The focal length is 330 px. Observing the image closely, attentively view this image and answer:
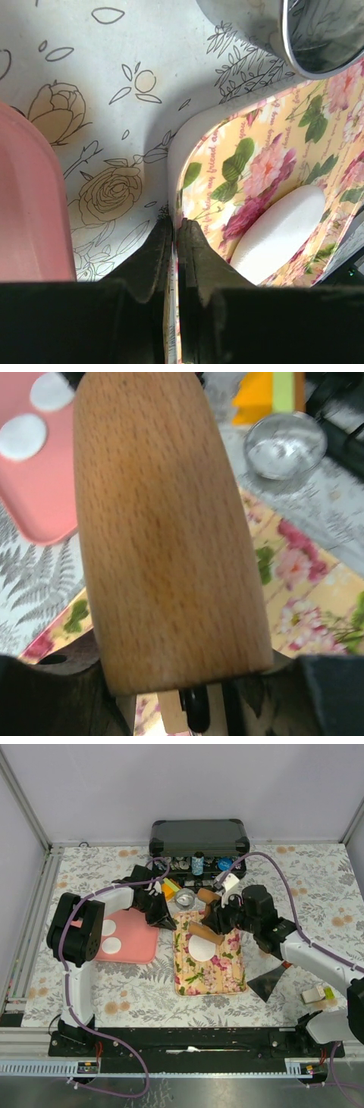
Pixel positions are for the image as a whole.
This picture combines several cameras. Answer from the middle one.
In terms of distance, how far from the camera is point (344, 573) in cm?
28.7

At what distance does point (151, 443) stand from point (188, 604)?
3.6 centimetres

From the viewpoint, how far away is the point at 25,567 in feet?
1.104

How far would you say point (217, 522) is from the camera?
0.072 meters

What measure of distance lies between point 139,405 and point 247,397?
28.2 centimetres

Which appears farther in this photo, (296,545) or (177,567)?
(296,545)

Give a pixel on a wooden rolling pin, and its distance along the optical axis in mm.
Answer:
(168, 523), 68 mm

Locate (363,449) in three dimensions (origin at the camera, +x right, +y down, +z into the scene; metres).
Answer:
(0.162, -0.093, 0.298)

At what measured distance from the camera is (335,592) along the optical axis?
11.38 inches

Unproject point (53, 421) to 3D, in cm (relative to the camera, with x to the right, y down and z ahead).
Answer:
(-15.2, -15.6, 38.1)

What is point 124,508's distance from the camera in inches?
2.71

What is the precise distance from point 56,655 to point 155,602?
0.100ft

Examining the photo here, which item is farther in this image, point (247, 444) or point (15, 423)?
point (15, 423)

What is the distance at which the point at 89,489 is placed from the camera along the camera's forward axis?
2.89 inches

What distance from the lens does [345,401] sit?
0.319 metres

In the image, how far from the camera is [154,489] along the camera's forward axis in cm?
7.0

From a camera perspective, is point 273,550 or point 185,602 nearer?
point 185,602

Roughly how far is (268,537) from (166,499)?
25.4 cm
